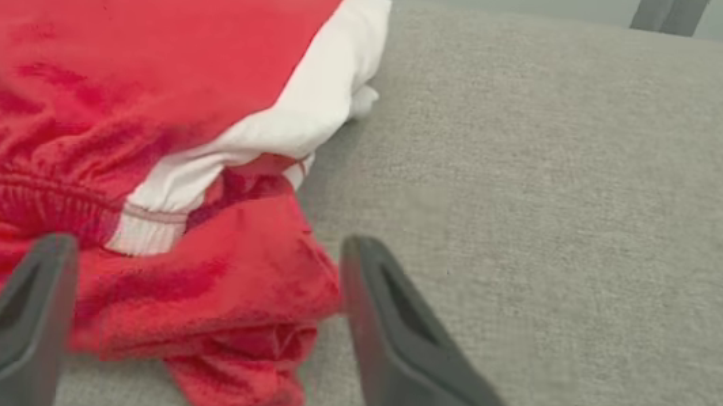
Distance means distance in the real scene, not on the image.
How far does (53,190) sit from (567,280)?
179 millimetres

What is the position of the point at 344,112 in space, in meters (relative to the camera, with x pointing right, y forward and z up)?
(-0.006, 0.239, 0.032)

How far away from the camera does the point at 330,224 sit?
0.850 feet

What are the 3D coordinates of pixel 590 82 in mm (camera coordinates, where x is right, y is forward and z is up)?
(114, 384, 62)

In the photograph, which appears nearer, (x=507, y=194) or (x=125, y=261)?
(x=125, y=261)

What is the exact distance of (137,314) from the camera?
0.593ft

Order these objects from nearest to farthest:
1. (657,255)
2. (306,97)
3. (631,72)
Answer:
(306,97)
(657,255)
(631,72)

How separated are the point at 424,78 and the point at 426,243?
0.429 ft

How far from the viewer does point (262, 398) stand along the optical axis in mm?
181

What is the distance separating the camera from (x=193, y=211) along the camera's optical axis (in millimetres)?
204

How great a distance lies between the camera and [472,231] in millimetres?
269

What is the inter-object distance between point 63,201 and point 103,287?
29 mm

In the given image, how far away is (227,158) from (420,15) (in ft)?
0.87

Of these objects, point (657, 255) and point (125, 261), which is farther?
point (657, 255)

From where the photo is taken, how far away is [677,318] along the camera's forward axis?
252mm

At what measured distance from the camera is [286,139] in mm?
217

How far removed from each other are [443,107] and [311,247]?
0.18m

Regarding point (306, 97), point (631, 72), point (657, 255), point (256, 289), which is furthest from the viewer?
point (631, 72)

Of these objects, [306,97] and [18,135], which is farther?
[306,97]

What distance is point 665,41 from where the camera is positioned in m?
0.45

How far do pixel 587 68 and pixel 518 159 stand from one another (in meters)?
0.11

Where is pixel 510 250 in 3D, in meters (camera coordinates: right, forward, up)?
(0.052, 0.264, -0.018)

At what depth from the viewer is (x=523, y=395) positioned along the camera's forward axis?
0.22m
